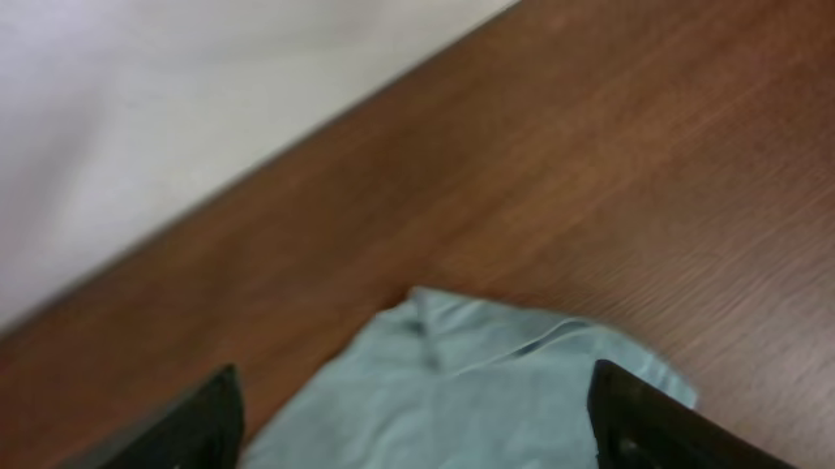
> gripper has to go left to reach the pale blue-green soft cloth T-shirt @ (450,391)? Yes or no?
no
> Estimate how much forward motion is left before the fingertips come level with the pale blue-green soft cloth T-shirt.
0.104 meters
